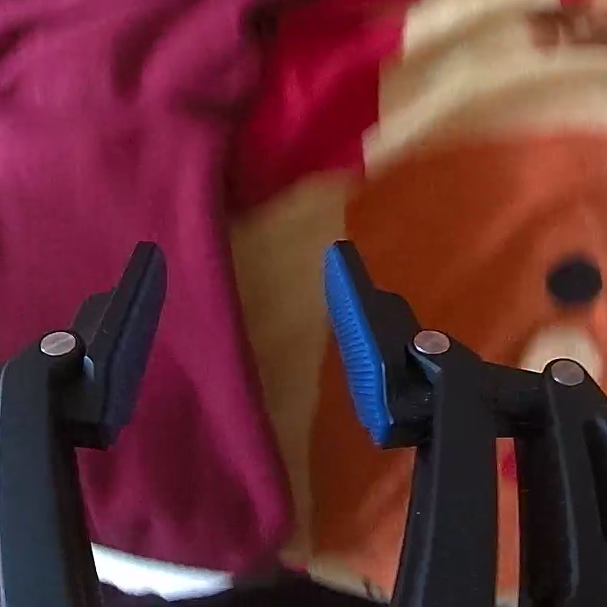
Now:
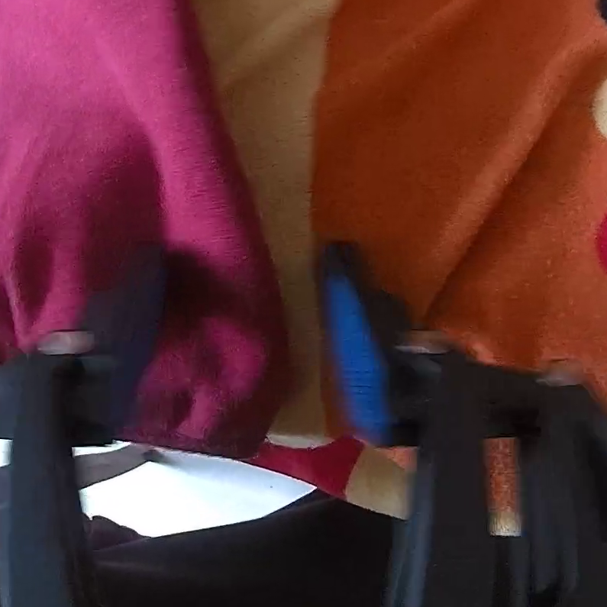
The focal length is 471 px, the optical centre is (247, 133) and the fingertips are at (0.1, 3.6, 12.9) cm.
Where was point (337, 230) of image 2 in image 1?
[331, 442]
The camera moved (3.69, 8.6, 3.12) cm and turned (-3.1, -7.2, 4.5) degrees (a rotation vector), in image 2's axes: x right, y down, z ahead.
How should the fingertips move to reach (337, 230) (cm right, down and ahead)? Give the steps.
In image 1: (331, 442)
Lens distortion: too large to triangulate
Estimated depth: about 12.1 cm
Right of the camera = (x - centre x) * depth / focal length = (337 - 247) * 12.1 / 471 = 2.3 cm
Down from the camera = (y - centre y) * depth / focal length = (230 - 133) * 12.1 / 471 = 2.5 cm
From the fingertips = (right, down, depth) - fingertips = (2.3, 2.5, 12.1) - (0.1, 3.6, 12.9) = (2.2, -1.1, -0.8) cm
Would the fingertips close on that exact spot? maybe
